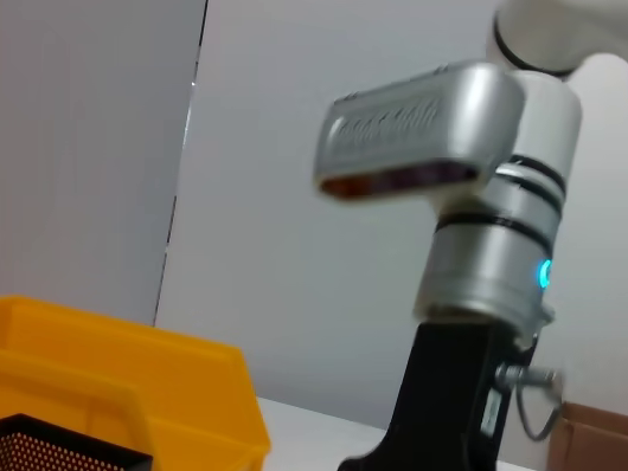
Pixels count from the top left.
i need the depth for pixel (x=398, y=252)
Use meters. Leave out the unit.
0.876
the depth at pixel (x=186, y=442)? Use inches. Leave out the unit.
19.4
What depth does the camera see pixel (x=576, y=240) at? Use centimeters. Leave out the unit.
287.4
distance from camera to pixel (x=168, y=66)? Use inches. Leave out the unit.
32.3
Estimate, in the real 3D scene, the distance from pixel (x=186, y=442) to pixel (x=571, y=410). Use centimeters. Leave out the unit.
280.0
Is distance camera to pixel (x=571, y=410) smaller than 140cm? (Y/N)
N
